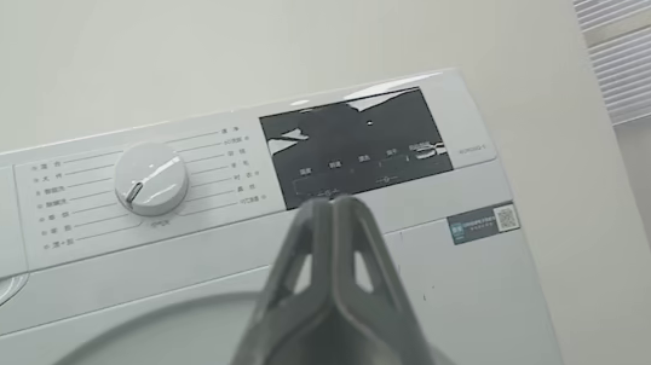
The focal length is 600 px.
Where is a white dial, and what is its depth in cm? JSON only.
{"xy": [149, 168], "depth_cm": 45.8}
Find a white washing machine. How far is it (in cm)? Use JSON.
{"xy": [52, 267], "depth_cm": 43.4}
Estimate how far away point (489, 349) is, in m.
0.496
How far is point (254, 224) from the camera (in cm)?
47.1
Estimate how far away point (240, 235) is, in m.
0.467
